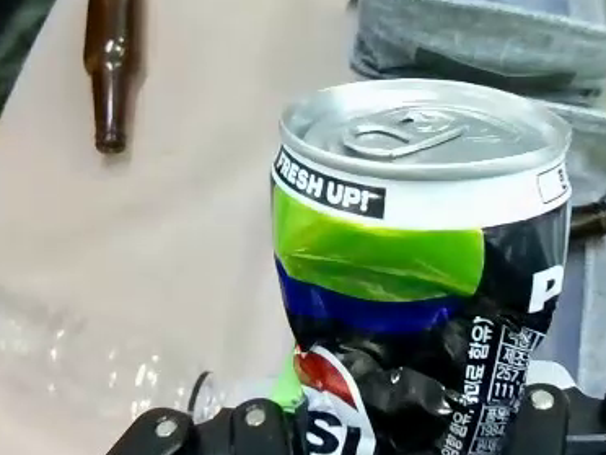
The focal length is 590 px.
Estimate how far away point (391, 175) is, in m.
0.094
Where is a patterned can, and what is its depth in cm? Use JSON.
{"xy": [424, 191], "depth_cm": 9.3}
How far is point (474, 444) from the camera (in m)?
0.101
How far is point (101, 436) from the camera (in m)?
0.400
